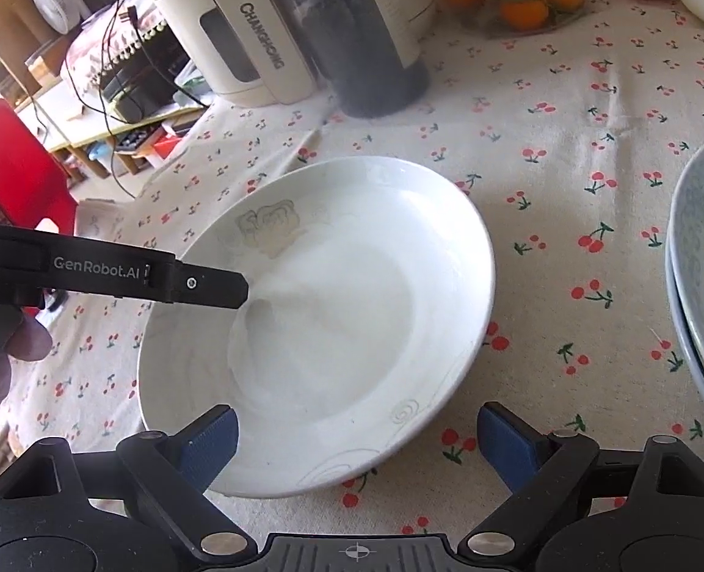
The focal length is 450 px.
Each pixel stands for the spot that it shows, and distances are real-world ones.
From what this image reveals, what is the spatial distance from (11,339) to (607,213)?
0.264m

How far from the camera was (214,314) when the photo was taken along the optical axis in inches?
9.50

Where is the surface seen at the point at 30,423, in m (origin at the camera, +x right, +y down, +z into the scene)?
(-0.240, 0.100, 0.267)

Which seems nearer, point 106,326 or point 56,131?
point 106,326

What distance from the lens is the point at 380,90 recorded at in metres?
0.297

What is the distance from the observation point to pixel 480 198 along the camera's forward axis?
22.7cm

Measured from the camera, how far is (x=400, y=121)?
29.8 centimetres

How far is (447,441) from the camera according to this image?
16.0 centimetres

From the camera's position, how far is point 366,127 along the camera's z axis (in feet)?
1.003

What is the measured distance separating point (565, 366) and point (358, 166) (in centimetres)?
14.5

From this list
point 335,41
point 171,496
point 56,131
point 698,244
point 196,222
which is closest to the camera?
point 171,496

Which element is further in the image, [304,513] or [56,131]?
[56,131]

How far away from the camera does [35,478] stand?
0.066m

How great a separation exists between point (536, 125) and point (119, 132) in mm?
1197

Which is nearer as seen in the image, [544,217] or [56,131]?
[544,217]

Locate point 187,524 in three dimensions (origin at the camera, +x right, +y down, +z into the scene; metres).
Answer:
(-0.025, 0.036, 0.059)

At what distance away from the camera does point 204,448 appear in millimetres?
101

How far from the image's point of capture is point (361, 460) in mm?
140

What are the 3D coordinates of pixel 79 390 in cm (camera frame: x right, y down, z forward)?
(-18.7, 7.0, 26.6)

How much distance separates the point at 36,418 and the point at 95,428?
81mm

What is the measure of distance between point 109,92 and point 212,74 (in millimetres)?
727

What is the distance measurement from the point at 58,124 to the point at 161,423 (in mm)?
1392

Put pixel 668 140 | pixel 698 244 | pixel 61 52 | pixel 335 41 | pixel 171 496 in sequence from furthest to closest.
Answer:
pixel 61 52 > pixel 335 41 > pixel 668 140 > pixel 698 244 > pixel 171 496
